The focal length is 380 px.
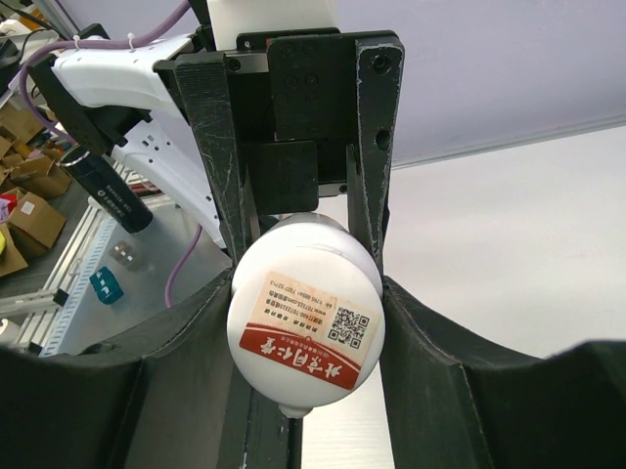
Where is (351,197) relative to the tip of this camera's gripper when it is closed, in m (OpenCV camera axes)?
(0.022, -0.037, 0.050)

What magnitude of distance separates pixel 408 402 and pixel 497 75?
75.1 cm

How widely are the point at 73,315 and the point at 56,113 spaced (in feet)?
1.547

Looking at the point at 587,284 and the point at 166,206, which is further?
the point at 166,206

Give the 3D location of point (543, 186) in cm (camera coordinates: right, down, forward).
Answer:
(38.1, -8.0, 63.2)

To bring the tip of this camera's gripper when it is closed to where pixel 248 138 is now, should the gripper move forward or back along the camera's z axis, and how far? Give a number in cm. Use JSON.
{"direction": "forward", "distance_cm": 5.7}

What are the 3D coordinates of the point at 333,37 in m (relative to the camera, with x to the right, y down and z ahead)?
(0.008, -0.086, 0.166)

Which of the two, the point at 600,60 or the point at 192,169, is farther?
the point at 600,60

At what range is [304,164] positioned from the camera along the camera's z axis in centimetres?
21.1

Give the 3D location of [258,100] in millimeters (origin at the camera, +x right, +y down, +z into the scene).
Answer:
(-28, -68, 195)

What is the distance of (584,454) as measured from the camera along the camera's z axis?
0.121 ft

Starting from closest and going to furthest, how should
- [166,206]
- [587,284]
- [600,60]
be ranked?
[587,284] → [600,60] → [166,206]

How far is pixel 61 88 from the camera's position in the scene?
0.403 metres

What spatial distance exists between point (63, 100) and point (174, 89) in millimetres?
200

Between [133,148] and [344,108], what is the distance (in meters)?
0.370

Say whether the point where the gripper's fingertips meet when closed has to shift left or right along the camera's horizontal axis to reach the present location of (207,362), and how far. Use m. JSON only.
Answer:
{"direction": "left", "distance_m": 0.025}

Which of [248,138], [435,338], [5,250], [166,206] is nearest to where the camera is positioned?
[435,338]

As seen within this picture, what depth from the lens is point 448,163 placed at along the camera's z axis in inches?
28.69

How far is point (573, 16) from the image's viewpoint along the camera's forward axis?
611mm

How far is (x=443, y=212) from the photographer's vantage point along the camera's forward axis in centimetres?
65.8

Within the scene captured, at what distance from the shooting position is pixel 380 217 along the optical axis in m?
0.179

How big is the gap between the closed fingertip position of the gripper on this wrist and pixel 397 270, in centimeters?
48.2

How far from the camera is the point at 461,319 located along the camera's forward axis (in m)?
0.529

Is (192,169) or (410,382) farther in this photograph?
(192,169)

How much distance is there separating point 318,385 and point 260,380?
0.015m

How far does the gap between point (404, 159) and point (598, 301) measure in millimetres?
429

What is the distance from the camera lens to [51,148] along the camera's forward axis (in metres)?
2.671
